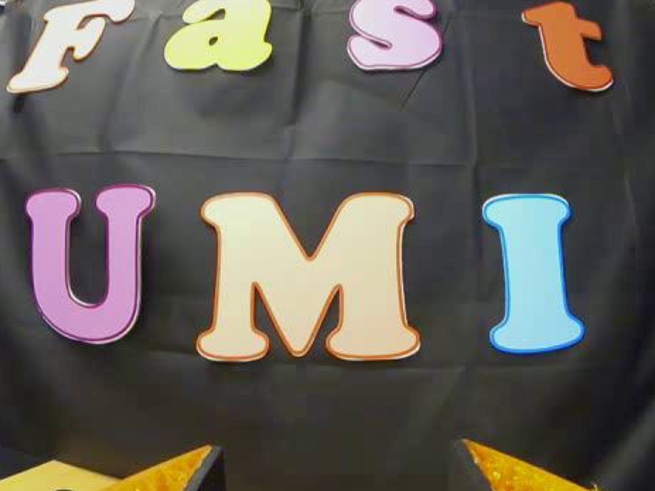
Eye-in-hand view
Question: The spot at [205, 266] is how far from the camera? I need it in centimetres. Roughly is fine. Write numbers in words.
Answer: seventy-two centimetres

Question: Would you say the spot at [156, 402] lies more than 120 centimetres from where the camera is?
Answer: no

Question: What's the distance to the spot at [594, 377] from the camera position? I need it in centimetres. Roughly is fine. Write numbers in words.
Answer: sixty-seven centimetres

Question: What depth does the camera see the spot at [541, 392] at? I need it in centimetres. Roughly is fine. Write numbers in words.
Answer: sixty-six centimetres

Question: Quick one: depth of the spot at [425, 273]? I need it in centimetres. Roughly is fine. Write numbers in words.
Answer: seventy-two centimetres

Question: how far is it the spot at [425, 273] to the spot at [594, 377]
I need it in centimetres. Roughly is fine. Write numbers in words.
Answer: thirty-eight centimetres

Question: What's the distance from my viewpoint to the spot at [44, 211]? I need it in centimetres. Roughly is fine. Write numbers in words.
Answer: seventy-three centimetres

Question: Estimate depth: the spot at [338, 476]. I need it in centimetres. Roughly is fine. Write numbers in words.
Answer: sixty-six centimetres

